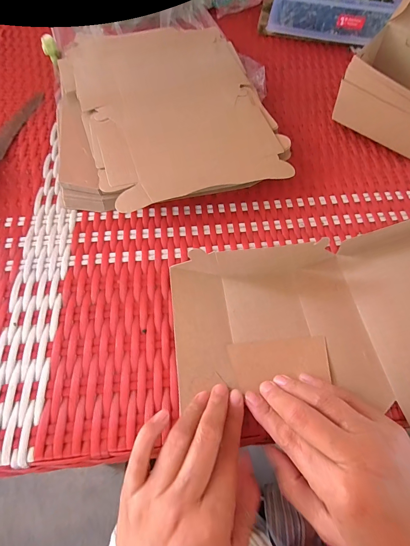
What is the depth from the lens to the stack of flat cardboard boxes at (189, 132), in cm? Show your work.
Edges: (57, 138), (290, 139)
Actual size across the view ≈ 29.9 cm
Size in pixels = √((290 − 57)² + (139 − 138)²) = 233 px
Focal length ≈ 300 px
Distance from the camera = focal length × actual size / size in pixels = 300 × 29.9 / 233 = 38.5 cm
